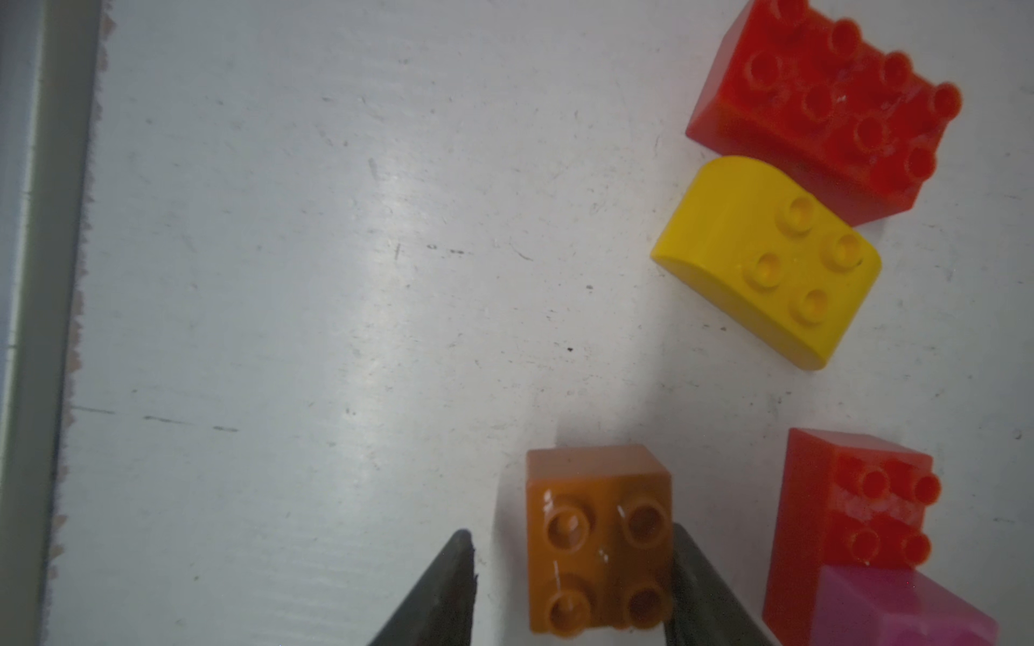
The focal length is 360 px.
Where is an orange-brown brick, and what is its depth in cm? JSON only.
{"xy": [601, 490], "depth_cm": 7.7}
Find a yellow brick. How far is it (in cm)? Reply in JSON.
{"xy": [752, 243], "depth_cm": 10.0}
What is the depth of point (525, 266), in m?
0.112
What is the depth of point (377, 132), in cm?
10.7
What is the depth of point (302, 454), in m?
0.109
